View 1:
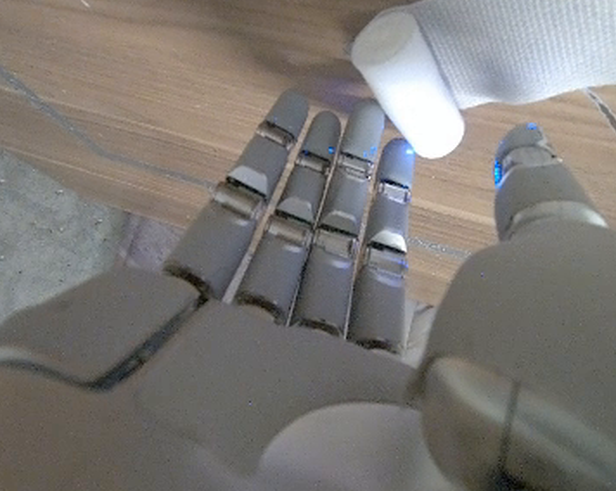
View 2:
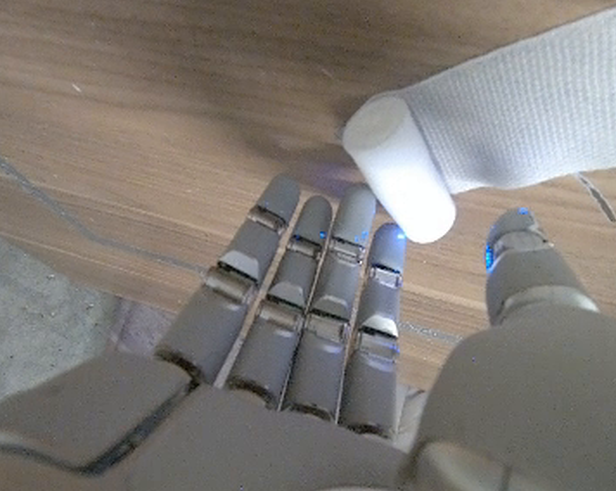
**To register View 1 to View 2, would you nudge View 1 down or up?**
down

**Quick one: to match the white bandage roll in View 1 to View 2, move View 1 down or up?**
down

